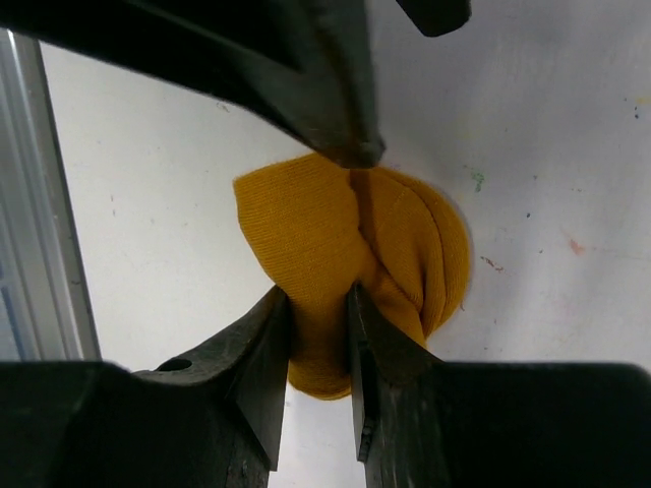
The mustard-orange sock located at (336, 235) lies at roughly 13 cm from the camera.
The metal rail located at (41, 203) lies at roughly 23 cm from the camera.
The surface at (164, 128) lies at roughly 18 cm from the camera.
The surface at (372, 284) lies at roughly 14 cm from the camera.
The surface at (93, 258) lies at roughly 23 cm from the camera.
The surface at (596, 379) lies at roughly 3 cm from the camera.
